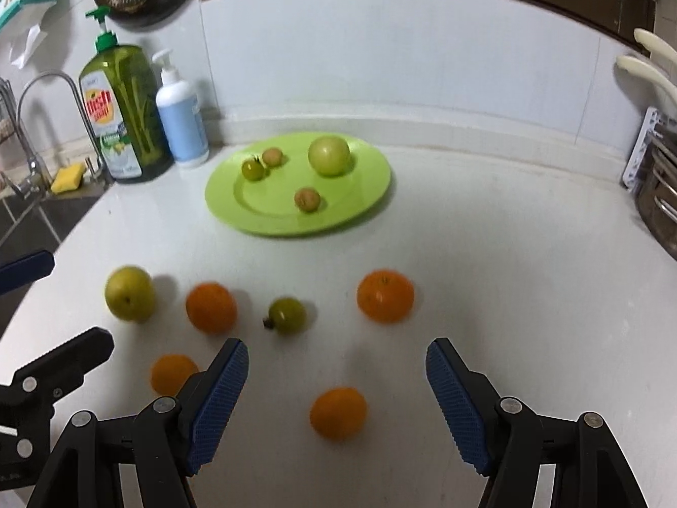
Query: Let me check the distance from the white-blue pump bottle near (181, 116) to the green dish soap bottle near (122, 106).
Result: 9.1cm
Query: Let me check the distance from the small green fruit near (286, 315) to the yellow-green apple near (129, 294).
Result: 13.5cm
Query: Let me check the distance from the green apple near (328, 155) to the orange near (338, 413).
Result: 27.3cm
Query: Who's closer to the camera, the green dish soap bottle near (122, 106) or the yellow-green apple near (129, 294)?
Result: The yellow-green apple
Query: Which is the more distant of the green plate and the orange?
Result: The green plate
